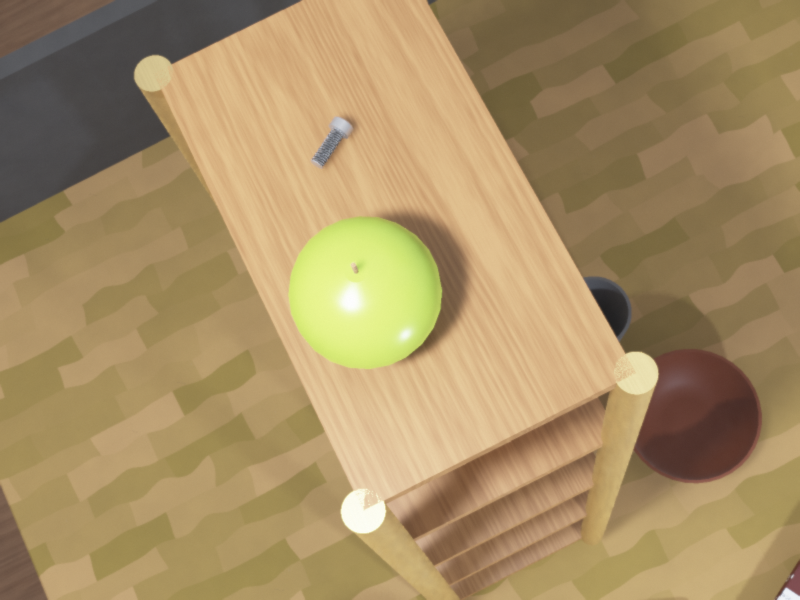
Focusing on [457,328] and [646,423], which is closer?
[457,328]

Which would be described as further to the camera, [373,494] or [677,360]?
[677,360]

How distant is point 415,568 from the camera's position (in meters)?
0.88

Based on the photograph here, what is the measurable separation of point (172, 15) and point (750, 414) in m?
0.66

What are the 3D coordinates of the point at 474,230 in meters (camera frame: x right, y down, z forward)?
(0.039, -0.036, 0.716)

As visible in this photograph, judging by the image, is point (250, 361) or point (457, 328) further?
point (250, 361)

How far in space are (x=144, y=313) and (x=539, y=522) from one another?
50.2cm

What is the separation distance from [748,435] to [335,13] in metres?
0.72

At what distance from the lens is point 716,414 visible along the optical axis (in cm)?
134.0

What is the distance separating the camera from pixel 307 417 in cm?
138.5

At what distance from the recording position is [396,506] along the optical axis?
844mm

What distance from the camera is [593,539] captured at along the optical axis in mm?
1275

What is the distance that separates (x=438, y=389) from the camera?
2.276ft

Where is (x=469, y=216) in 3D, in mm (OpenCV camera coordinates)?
(36, -43, 718)

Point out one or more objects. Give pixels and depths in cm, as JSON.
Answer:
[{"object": "bowl", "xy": [699, 418], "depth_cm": 134.1}]

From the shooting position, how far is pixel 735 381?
132.4 centimetres

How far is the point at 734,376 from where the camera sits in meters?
1.32

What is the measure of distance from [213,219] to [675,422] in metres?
0.52
